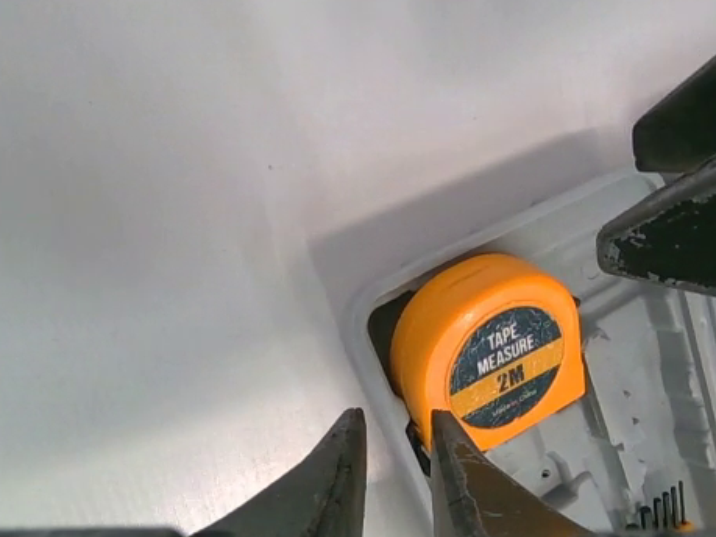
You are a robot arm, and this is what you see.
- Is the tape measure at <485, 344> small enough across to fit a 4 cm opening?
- no
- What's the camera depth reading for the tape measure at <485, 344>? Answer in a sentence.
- That's 17.1 cm.
